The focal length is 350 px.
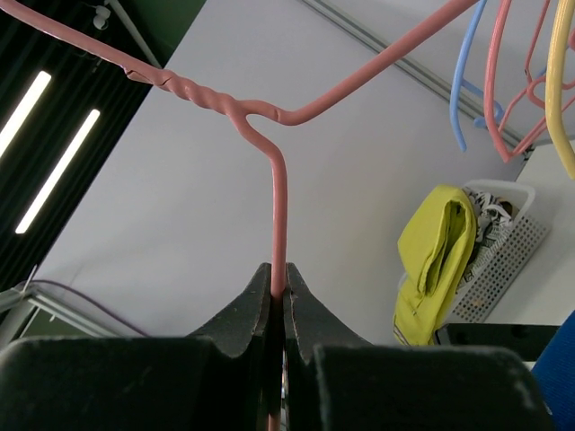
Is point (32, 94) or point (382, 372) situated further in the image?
point (32, 94)

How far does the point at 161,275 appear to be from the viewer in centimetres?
92.3

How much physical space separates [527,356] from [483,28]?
0.718 meters

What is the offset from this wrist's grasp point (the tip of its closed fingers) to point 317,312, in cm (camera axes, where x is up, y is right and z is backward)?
(-0.4, 1.1, 5.8)

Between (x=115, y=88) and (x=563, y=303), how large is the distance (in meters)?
3.144

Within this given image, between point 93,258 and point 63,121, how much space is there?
7.097ft

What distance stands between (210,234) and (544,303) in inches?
29.16

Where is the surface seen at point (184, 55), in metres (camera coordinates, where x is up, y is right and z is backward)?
(0.412, -0.259, -0.881)

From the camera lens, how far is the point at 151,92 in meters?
0.884

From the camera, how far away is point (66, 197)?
3.126m

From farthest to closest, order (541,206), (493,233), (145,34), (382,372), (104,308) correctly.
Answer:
(145,34), (104,308), (541,206), (493,233), (382,372)

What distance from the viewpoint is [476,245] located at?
0.665m

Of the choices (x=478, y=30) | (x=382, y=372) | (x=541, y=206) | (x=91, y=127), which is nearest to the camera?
(x=382, y=372)

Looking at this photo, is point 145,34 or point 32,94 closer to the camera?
point 32,94

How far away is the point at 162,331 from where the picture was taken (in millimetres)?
936

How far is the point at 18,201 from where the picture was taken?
2.648 metres

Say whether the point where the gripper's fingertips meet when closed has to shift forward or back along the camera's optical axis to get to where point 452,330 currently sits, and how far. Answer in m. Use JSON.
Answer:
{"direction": "forward", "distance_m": 0.066}

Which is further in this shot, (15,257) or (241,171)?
(15,257)

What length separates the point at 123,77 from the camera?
282.9cm

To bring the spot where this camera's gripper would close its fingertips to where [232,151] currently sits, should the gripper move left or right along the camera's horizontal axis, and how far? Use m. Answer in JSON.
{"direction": "left", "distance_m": 0.139}

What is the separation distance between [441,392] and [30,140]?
3023mm

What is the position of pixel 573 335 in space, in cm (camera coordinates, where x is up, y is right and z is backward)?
(-6.5, 15.9, -19.3)

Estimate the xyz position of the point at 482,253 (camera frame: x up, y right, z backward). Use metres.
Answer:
(-0.066, 0.366, -0.653)

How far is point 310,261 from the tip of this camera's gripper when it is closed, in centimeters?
81.5

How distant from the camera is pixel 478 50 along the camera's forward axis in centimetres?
75.5

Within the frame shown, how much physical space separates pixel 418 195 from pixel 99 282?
88.4 centimetres

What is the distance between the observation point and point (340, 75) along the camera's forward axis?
91.9cm
